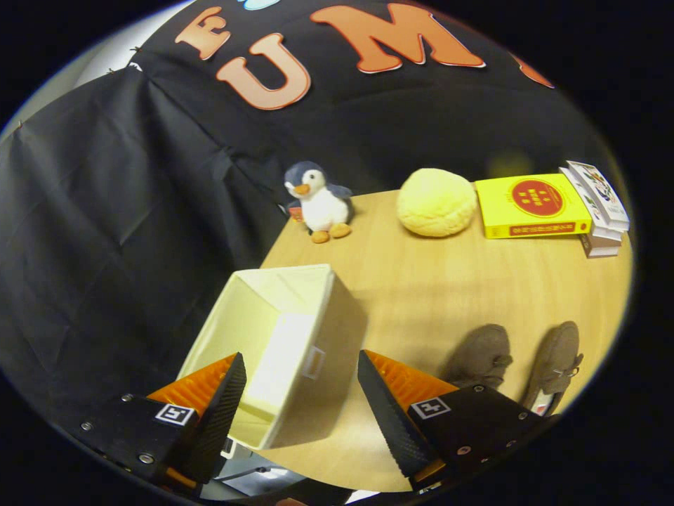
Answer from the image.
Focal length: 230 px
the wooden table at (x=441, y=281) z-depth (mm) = 384
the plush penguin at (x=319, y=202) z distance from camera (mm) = 544
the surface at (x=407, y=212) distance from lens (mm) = 431
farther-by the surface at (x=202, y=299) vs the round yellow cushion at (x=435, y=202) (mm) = 412
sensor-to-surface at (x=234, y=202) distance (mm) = 895
